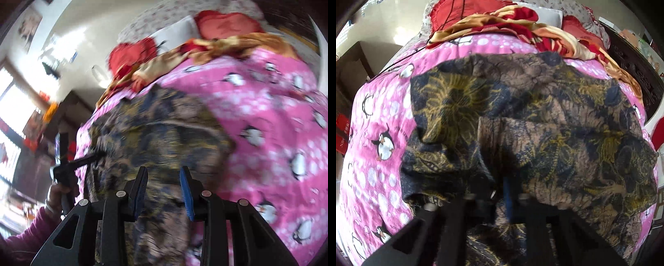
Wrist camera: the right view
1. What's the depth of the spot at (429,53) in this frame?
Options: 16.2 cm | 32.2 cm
16.2 cm
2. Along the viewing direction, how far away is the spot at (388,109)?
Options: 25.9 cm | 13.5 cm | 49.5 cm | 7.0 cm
13.5 cm
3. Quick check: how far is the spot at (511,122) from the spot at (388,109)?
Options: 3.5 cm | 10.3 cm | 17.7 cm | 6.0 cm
17.7 cm
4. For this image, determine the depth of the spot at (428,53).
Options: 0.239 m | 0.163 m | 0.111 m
0.163 m
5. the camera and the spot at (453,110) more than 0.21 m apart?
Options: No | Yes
No
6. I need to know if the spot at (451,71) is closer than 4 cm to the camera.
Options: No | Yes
No
